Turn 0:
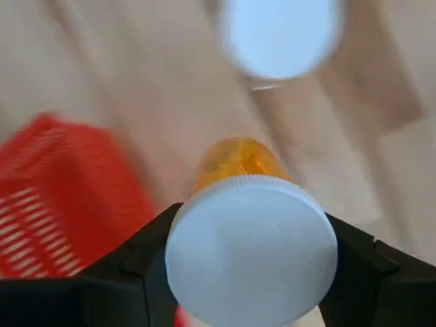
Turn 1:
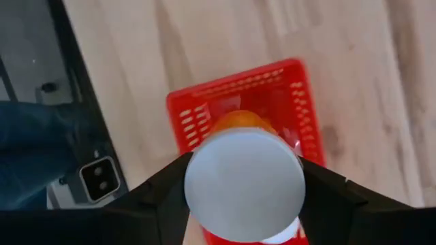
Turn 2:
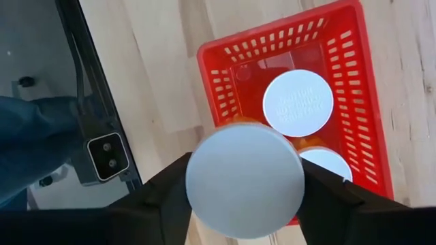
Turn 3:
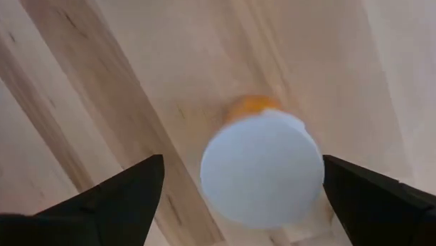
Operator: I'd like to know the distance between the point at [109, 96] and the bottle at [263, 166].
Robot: Straight line: 11.7 cm.
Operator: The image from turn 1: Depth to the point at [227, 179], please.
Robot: Roughly 8.2 cm from the viewpoint.
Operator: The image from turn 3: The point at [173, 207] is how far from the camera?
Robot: About 16.9 cm.
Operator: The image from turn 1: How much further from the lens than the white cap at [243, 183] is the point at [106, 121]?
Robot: Approximately 19.4 cm.
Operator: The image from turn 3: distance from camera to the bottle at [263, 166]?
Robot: The depth is 8.1 cm.
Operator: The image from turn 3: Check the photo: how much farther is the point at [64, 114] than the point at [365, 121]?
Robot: My estimate is 2.4 cm.
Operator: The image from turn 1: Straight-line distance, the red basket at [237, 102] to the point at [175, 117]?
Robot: Estimated: 6.7 cm.
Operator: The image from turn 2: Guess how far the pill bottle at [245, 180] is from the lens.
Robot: It's about 8.2 cm away.
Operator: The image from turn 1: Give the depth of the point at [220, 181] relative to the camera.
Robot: Roughly 8.3 cm from the viewpoint.
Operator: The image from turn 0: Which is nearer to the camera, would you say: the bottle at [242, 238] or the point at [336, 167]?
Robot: The bottle at [242, 238], it seems.
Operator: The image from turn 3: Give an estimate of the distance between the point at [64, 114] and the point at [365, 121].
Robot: Somewhere around 19.7 cm.
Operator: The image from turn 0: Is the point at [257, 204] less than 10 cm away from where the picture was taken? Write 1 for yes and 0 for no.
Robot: 1
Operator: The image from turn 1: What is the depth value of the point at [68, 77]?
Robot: 27.7 cm.
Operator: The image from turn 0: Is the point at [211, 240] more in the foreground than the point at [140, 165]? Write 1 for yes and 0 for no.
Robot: 1
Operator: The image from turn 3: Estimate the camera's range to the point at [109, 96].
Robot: The point at [109, 96] sits about 15.3 cm away.
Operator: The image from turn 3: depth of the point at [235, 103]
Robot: About 14.3 cm.
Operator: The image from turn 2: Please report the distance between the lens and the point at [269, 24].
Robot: Somewhere near 14.3 cm.
